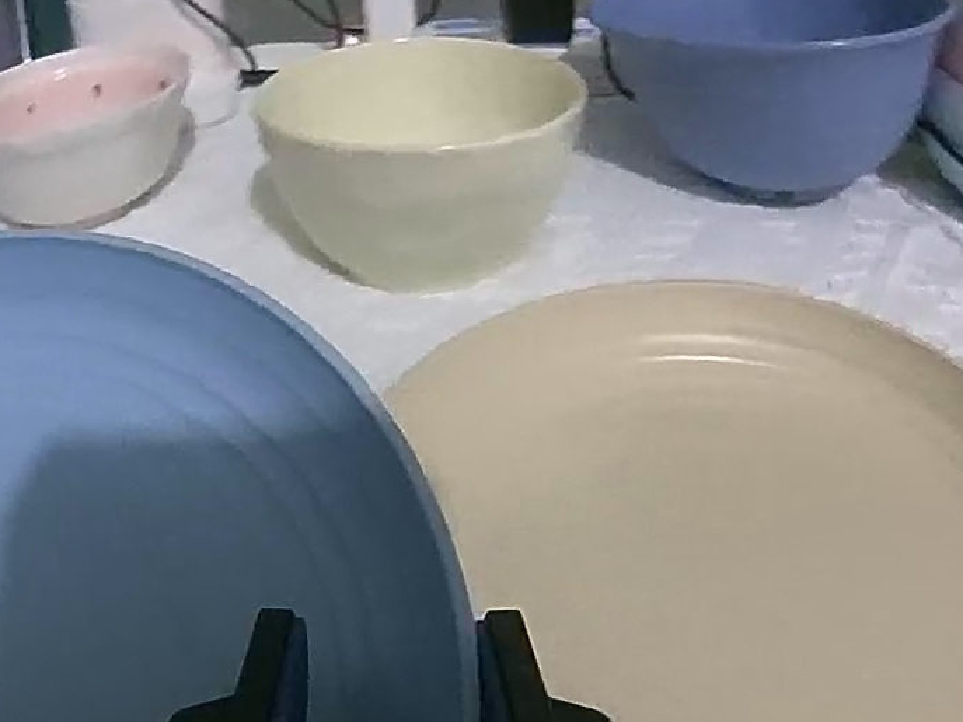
Which way should the camera pan to push the large blue plate at pixel [6, 557] further from the centre of the view, right or left?
Answer: right
Is it false that the large blue plate at pixel [6, 557] sits right of the photo's centre?
Answer: yes
